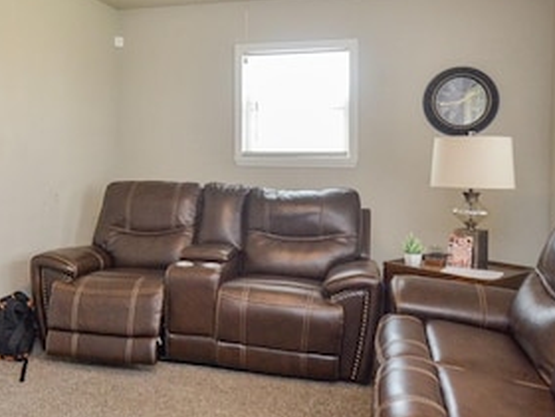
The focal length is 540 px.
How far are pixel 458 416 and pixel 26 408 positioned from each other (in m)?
1.97

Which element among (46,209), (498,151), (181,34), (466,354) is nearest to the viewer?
(466,354)

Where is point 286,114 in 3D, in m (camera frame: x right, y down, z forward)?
(0.06, -0.80, 4.43)

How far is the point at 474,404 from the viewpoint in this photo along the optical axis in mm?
1775

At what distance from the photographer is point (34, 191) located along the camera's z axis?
360cm

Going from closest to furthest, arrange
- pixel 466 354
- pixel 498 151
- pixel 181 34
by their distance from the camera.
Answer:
pixel 466 354 < pixel 498 151 < pixel 181 34

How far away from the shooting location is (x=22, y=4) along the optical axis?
3309 mm

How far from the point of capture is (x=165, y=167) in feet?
15.2

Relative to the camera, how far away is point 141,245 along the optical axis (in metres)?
3.64

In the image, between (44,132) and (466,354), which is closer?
(466,354)

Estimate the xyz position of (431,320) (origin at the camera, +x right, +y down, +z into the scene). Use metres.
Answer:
(0.69, 0.50, 2.66)

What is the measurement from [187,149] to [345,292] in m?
2.13

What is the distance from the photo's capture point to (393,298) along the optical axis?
2.82 meters

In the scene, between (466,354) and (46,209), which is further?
(46,209)

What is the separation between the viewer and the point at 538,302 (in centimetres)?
235

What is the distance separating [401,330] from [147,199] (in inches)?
81.1

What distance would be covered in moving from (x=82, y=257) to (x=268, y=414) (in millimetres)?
1449

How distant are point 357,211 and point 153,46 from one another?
2337 mm

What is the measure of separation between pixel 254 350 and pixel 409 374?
1328mm

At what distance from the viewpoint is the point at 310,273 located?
3554 mm

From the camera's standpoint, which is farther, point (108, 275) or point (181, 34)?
point (181, 34)

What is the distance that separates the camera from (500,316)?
261cm

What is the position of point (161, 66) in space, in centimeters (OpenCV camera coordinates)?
(-104, -127, 456)
